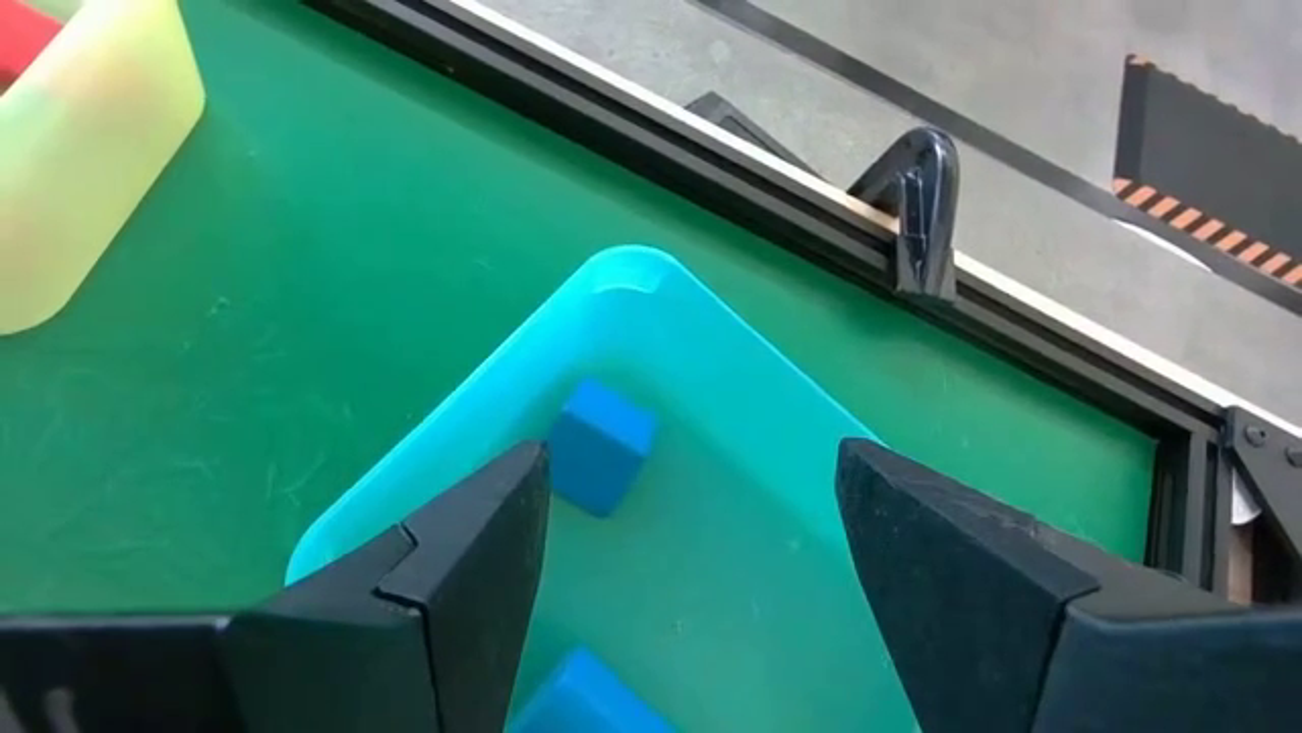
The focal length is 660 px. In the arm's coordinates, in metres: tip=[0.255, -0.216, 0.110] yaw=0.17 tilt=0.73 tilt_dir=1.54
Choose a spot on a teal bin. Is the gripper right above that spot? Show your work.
Teal bin: pixel (633, 296)
Spot straight below the gripper: (616, 540)
Offset right in the picture: about -0.003 m
Offset up in the picture: about 0.064 m
Picture right, in the arm's axes = (cos(yaw), sin(yaw)) = (cos(0.17), sin(0.17)) = (0.986, 0.169)
Picture up, in the arm's axes = (-sin(yaw), cos(yaw)) = (-0.169, 0.986)
Move = offset right * picture right + offset up * picture up = -0.003 * (0.986, 0.169) + 0.064 * (-0.169, 0.986) = (-0.014, 0.063) m
Goal = tip + move = (0.255, -0.216) + (-0.014, 0.063) = (0.241, -0.153) m
Length of the move = sqrt((-0.014)^2 + 0.063^2) = 0.065 m
Lined up (within 0.02 m)? 0.065 >= 0.02, so no
